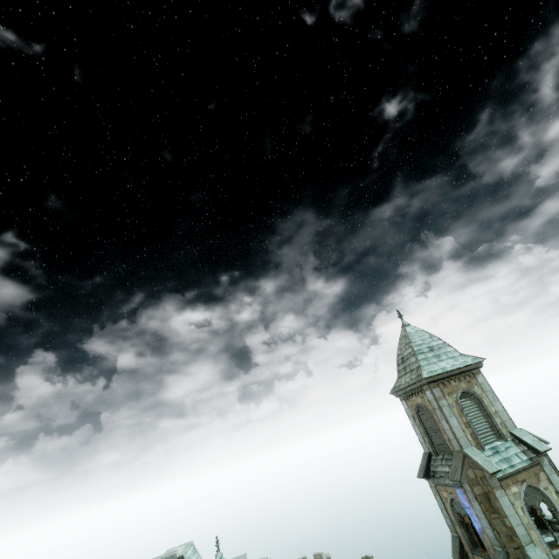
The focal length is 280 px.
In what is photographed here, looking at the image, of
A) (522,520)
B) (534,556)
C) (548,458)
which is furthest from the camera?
(548,458)

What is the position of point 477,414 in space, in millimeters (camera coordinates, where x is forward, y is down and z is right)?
(20391, 9845, 14433)

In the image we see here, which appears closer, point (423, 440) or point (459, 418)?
point (459, 418)

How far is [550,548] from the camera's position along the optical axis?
17625mm

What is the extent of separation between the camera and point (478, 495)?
17.7 meters

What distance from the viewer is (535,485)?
691 inches

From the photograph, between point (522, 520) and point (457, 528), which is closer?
point (522, 520)

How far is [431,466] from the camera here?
21.8 m

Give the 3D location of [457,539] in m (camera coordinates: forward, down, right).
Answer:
(19.75, 18.36, 12.56)

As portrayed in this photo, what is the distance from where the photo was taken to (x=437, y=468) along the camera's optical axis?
69.3 feet

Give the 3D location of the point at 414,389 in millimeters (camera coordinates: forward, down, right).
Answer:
(22688, 8969, 10954)

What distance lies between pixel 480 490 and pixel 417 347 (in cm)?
976

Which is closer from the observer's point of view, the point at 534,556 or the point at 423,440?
the point at 534,556

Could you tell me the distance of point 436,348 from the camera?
2356 cm

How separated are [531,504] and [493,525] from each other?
8.76ft

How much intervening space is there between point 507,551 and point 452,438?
19.4 feet

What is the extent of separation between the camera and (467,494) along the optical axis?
1822 centimetres

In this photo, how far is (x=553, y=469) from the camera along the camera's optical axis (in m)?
18.1

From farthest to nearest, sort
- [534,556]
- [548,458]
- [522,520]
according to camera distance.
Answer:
[548,458]
[522,520]
[534,556]

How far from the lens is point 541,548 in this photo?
52.1 ft

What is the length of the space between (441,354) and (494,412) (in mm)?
5049

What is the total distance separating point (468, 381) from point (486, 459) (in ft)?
17.6

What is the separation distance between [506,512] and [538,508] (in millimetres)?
2249
